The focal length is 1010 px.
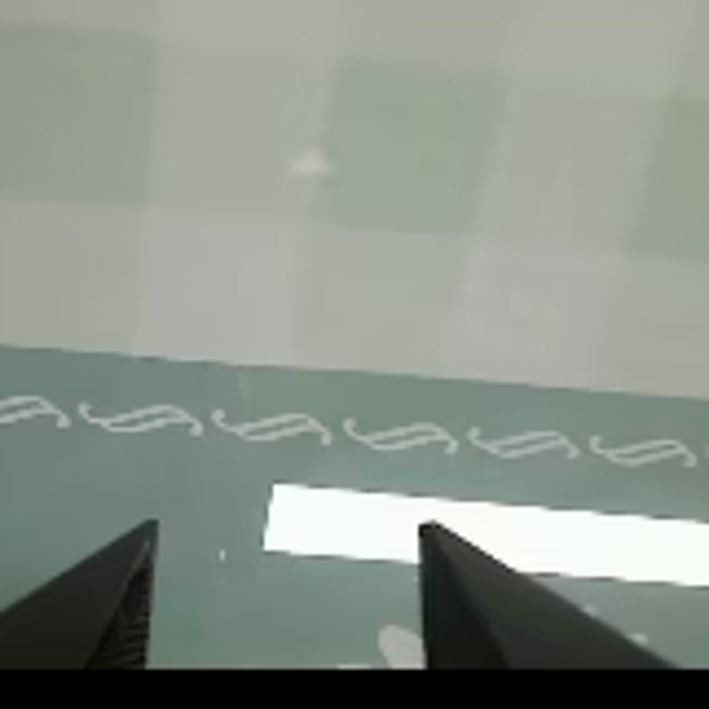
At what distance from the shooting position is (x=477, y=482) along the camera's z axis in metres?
0.31

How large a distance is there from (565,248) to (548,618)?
143mm

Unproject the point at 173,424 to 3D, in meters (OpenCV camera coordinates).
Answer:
(-0.051, 0.020, 0.282)

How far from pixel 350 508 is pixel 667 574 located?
10.8 cm

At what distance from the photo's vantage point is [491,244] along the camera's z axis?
270 mm

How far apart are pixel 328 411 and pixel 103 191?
8.8cm

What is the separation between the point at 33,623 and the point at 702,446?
22.6cm

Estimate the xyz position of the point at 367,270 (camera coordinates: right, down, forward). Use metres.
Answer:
(0.003, -0.022, 0.268)

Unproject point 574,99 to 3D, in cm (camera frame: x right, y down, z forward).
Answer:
(5.4, -6.3, 25.5)

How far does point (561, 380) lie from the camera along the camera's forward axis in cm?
29.3

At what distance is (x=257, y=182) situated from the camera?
0.25 meters

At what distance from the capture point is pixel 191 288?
0.26 metres

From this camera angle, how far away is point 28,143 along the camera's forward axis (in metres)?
0.24

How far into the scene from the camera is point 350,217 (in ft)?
0.85

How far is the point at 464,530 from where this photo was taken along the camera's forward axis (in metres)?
0.31

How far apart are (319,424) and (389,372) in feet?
0.08

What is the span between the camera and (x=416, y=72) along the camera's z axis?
0.806 ft

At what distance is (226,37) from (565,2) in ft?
0.27
